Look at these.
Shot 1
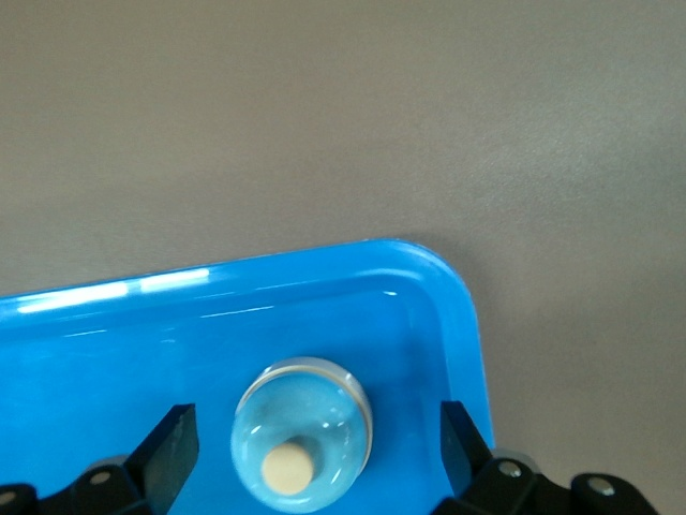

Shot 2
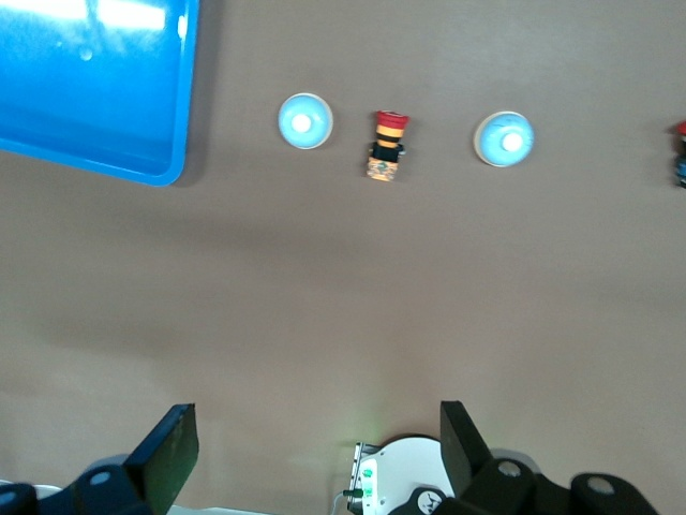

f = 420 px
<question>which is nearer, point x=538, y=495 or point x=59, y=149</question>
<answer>point x=538, y=495</answer>
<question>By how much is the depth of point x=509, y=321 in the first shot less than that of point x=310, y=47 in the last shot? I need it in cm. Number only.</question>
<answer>28.0</answer>
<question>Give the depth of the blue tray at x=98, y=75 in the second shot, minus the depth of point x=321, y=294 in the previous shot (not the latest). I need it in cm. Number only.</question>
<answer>30.1</answer>
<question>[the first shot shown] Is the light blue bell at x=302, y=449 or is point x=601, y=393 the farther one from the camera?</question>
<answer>point x=601, y=393</answer>
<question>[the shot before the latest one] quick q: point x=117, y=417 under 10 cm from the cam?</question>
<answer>no</answer>
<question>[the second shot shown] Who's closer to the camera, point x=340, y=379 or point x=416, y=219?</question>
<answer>point x=416, y=219</answer>
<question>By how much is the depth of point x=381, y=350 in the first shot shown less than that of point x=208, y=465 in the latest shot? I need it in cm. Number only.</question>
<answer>53.2</answer>
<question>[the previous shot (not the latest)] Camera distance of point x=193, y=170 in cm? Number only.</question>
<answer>20.1</answer>
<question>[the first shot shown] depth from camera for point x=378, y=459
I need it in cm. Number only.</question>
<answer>19.8</answer>
